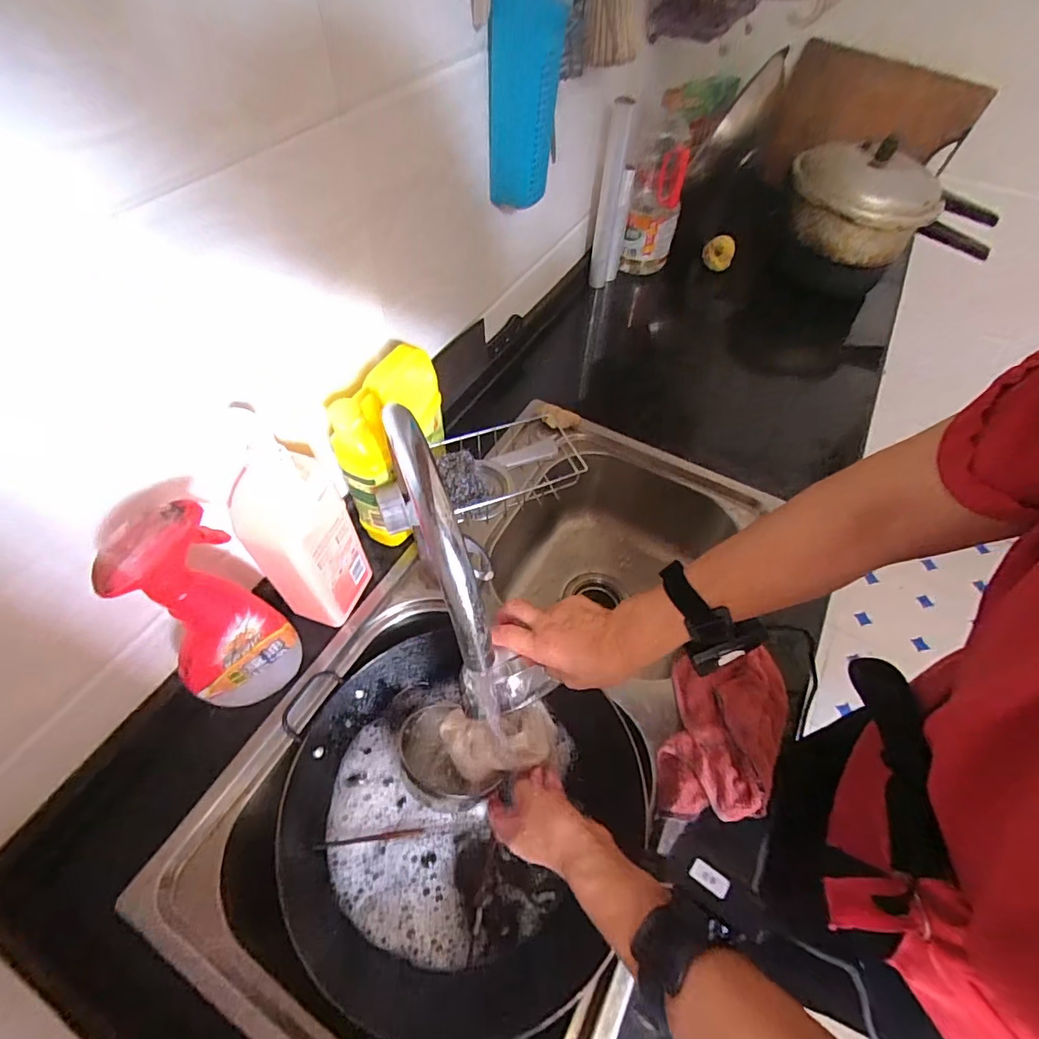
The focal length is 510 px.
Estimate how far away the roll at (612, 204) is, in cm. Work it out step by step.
Opposite edges: (627, 96), (600, 288)
Real size ≈ 32.9 cm
Size in the image = sqrt((627 - 600)^2 + (288 - 96)^2) = 194 px
Depth = focal length * real size / size in the image = 510 * 32.9 / 194 = 86.5 cm
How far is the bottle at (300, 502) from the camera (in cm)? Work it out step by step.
Opposite edges: (230, 408), (361, 598)
Real size ≈ 23.2 cm
Size in the image = sqrt((361 - 230)^2 + (598 - 408)^2) = 231 px
Depth = focal length * real size / size in the image = 510 * 23.2 / 231 = 51.2 cm
